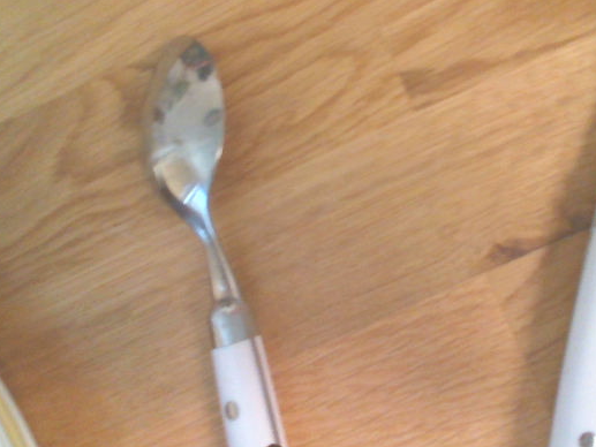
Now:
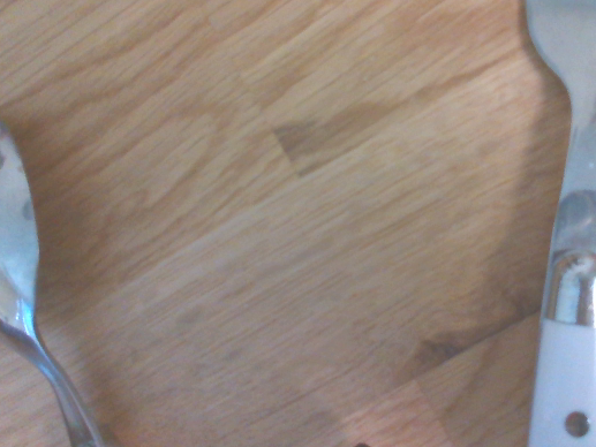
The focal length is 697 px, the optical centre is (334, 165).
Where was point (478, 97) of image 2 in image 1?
[562, 63]
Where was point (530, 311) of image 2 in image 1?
[582, 227]
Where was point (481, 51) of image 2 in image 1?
[567, 28]
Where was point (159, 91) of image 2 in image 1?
[315, 35]
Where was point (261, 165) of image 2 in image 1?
[385, 98]
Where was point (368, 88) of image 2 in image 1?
[476, 48]
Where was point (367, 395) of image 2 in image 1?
[448, 280]
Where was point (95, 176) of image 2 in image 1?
[258, 94]
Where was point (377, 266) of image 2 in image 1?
[467, 183]
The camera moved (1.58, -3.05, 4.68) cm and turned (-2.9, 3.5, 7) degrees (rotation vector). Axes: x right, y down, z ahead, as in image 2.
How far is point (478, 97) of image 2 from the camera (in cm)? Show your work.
In image 1: (562, 63)
Lens distortion: small
Without the rotation = (562, 63) rotated by (2.9, -3.5, -7) degrees = (502, 4)
Shift in y = 4 - 97 = -93 px
Pixels from centre = 4 - 165 = -161 px
Depth = (focal length · move down - pixels from centre · move ahead) / shift = (697 · (-3.05) - (-161) · 4.68) / (-93) = (-2125.85 - (-753.48)) / (-93) = -1372.37 / (-93) = 14.8 cm
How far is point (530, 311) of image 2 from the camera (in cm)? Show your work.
In image 1: (582, 227)
Lens distortion: small
Without the rotation = (582, 227) rotated by (2.9, -3.5, -7) degrees = (538, 163)
Shift in y = 163 - 311 = -148 px
Pixels from centre = 163 - 165 = -2 px
Depth = (focal length · move down - pixels from centre · move ahead) / shift = (697 · (-3.05) - (-2) · 4.68) / (-148) = (-2125.85 - (-9.36)) / (-148) = -2116.49 / (-148) = 14.3 cm
